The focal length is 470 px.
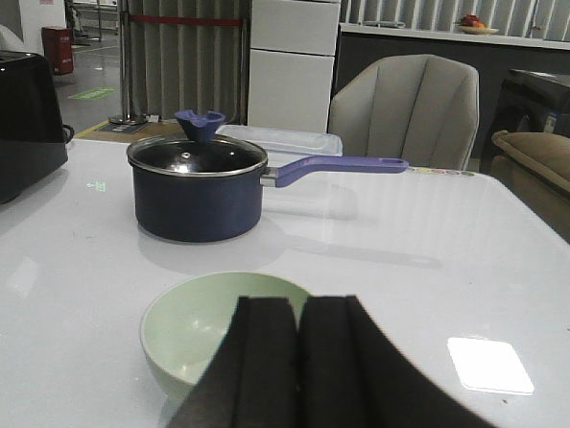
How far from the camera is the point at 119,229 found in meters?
0.589

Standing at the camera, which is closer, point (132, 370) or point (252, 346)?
point (252, 346)

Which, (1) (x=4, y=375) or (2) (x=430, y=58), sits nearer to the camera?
(1) (x=4, y=375)

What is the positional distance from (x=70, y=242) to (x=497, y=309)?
0.475m

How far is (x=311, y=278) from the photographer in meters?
0.517

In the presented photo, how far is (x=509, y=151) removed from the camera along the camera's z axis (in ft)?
5.427

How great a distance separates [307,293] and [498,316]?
21.9 centimetres

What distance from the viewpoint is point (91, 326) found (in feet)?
1.369

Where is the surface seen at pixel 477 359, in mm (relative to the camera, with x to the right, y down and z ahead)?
(167, 126, 415)

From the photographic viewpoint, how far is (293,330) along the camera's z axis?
9.7 centimetres

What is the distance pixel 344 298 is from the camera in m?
0.111

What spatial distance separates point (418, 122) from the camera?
1524mm

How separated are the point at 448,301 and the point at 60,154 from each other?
59.6 cm

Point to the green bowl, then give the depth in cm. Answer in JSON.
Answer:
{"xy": [201, 335], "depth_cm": 40.7}

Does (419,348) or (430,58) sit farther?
(430,58)

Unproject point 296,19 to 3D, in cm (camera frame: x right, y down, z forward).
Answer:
(7.1, -125.4, 303.7)

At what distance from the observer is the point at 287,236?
60.8 centimetres

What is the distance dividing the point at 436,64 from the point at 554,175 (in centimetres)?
49.0
